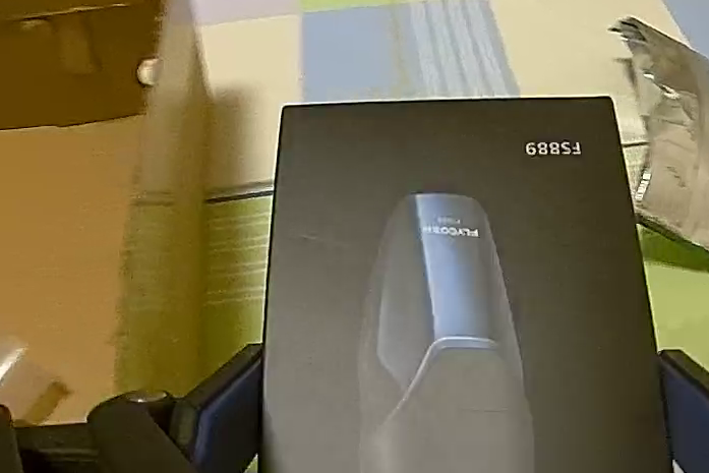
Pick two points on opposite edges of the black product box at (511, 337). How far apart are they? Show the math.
Real size: about 7.5 cm
Edge pixels: (264, 337), (653, 337)
Apparent size = 653 - 264 = 389 px
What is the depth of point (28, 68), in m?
0.417
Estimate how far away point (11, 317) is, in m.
0.356
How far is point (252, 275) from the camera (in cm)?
39.7
